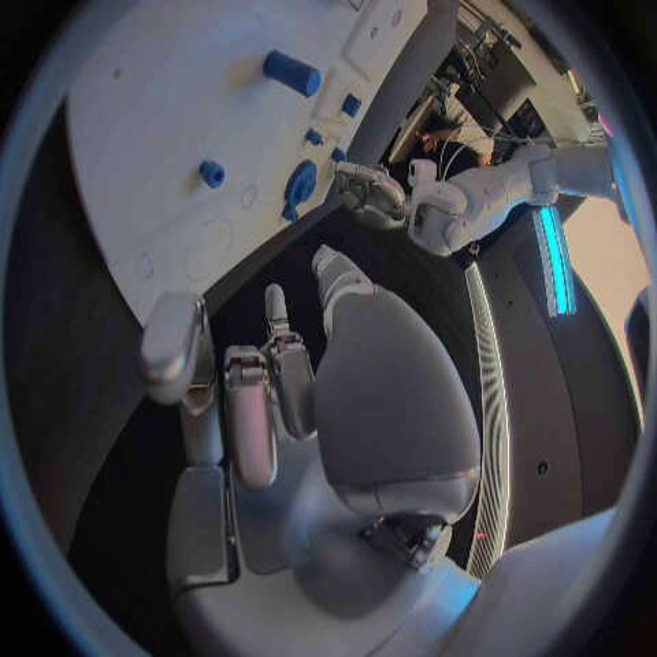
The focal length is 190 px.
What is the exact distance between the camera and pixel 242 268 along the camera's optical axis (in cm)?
27.2

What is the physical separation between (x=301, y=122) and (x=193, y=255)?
160 mm

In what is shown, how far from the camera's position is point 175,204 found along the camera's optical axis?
0.089 m

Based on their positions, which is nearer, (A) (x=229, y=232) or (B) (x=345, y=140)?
(A) (x=229, y=232)

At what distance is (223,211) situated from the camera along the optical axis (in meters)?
0.150

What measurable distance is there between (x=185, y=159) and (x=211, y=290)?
0.166 m

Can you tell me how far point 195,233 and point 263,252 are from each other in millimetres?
174

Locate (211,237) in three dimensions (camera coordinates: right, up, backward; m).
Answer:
(-0.112, 0.073, -0.157)

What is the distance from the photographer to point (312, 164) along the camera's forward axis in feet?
0.720

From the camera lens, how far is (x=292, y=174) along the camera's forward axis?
0.689ft

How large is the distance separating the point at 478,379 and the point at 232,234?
187.0 cm

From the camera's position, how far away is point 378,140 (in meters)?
0.397

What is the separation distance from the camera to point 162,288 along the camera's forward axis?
5.08 inches

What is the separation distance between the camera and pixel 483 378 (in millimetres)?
1217

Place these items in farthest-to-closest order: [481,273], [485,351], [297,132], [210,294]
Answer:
[481,273]
[485,351]
[210,294]
[297,132]

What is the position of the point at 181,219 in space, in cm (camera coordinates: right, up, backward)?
(-11.2, 6.8, -11.0)

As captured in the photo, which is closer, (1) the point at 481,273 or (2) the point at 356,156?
(2) the point at 356,156
